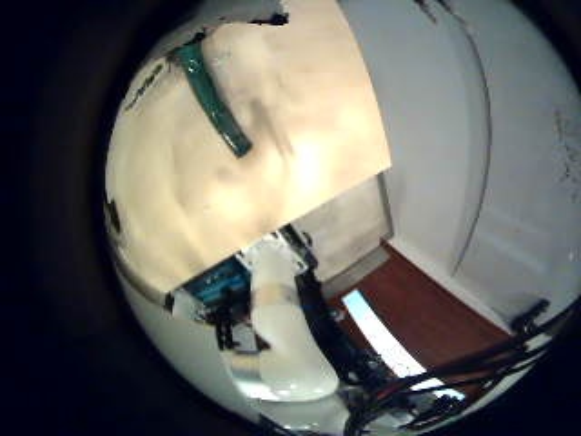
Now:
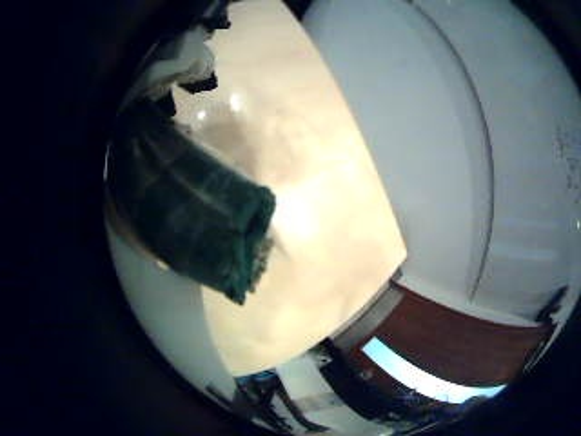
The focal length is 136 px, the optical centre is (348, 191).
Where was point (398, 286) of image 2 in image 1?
[388, 245]
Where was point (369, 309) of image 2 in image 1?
[356, 263]
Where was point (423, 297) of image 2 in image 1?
[409, 260]
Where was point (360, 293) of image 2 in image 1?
[342, 175]
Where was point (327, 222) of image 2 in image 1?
[327, 103]
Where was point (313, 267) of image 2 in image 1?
[310, 131]
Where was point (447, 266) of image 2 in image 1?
[436, 231]
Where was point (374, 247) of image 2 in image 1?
[360, 139]
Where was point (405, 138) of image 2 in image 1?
[413, 94]
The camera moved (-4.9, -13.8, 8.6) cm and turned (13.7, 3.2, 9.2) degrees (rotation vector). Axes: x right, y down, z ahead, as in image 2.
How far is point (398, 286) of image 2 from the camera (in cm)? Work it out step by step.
Same point in image 1: (388, 245)
Lens distortion: too large to triangulate
Estimated depth ≈ 121.3 cm
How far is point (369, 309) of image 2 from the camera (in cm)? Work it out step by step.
Same point in image 1: (356, 263)
Lens distortion: too large to triangulate
Estimated depth ≈ 118.2 cm
